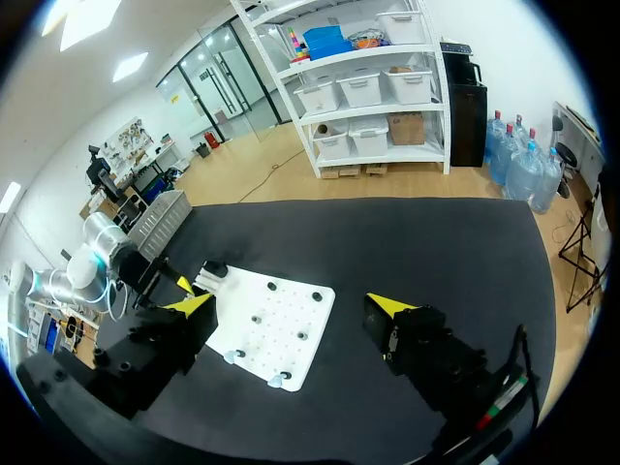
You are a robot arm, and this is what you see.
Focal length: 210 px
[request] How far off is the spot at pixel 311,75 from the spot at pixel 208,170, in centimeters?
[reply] about 235.3 centimeters
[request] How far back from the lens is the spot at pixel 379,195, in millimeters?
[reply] about 1424 millimeters
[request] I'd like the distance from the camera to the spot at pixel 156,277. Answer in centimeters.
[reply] about 33.2 centimeters
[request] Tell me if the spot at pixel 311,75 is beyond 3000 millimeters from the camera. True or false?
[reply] false
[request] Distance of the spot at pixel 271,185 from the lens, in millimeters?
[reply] about 2050 millimeters
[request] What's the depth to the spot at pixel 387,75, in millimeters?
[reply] about 915 millimeters
